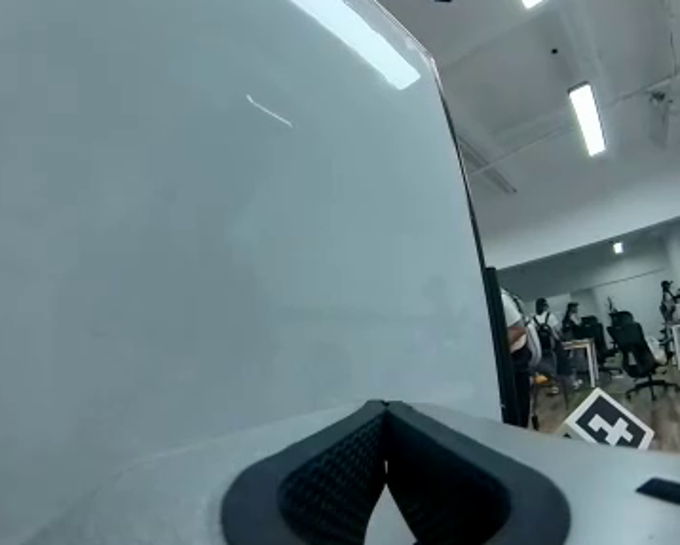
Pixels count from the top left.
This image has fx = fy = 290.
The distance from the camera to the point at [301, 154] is 23.6 centimetres.
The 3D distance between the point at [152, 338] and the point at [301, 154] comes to 17.8 centimetres.
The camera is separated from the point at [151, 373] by 13.5 centimetres.
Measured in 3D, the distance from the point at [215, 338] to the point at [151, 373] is 4.0 centimetres.
